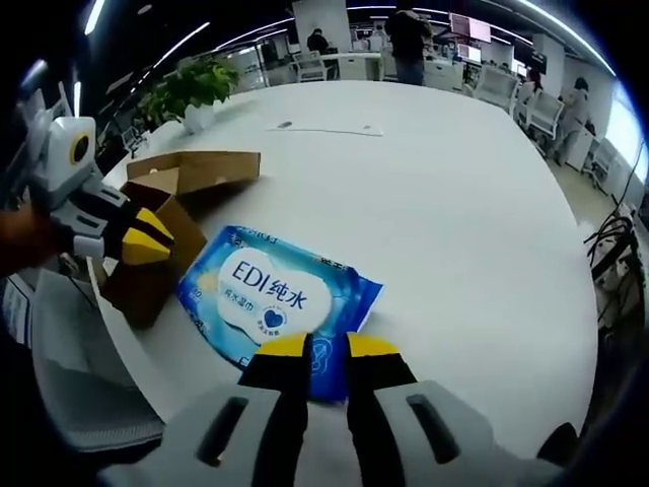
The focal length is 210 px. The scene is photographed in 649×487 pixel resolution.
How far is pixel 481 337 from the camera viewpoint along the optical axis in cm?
14.4

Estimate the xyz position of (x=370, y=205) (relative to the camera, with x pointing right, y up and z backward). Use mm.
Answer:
(57, 44, -264)

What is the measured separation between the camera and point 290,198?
294mm

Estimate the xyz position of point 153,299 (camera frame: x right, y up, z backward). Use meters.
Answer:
(-0.216, -0.075, -0.197)

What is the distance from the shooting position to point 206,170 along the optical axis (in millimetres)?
226

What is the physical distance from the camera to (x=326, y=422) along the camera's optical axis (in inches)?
4.96

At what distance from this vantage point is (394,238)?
8.98 inches

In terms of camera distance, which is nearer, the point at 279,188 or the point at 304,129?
the point at 279,188

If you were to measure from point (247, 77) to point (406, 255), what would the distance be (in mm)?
6455

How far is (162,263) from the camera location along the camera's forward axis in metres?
0.20

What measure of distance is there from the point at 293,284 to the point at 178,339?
16.2 centimetres

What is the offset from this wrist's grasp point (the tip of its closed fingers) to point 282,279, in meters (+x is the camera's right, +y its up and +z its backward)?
(-0.047, 0.022, -0.047)

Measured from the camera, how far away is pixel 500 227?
0.695ft

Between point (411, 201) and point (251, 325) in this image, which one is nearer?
point (251, 325)

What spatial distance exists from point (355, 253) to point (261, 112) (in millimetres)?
653

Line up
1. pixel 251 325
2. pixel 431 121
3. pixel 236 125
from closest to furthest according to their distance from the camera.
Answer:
pixel 251 325, pixel 431 121, pixel 236 125

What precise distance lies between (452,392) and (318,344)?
126 millimetres

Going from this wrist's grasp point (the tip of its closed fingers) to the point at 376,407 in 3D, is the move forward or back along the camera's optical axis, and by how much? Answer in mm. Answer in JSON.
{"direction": "back", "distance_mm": 80}

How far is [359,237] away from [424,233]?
0.08 meters

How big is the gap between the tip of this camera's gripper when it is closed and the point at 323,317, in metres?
0.03

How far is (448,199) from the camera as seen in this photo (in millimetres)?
253

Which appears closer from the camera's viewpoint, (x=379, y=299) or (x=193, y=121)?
(x=379, y=299)

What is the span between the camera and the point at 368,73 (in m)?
2.28

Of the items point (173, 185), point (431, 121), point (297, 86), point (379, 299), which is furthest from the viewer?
point (297, 86)

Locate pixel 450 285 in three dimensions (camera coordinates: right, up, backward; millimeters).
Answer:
(125, -46, -183)

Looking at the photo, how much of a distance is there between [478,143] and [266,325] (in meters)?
0.51

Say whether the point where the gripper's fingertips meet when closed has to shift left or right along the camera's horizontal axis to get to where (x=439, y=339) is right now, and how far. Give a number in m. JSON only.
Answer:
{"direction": "right", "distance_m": 0.090}
